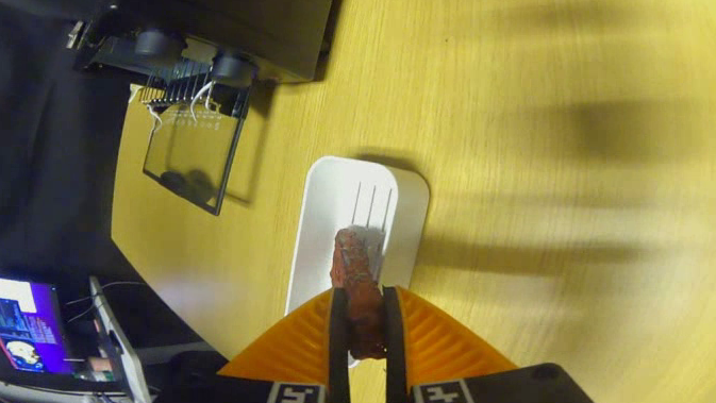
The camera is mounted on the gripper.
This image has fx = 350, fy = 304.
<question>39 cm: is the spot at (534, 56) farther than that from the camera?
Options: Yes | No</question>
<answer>No</answer>
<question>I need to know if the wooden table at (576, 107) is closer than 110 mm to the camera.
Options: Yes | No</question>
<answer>No</answer>
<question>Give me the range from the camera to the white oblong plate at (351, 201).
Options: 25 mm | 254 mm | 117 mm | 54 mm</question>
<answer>254 mm</answer>
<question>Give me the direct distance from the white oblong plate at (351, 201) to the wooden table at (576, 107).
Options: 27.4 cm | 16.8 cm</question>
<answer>16.8 cm</answer>
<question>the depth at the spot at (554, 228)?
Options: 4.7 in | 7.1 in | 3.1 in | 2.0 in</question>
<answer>7.1 in</answer>
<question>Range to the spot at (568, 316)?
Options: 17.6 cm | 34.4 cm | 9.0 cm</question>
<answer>17.6 cm</answer>
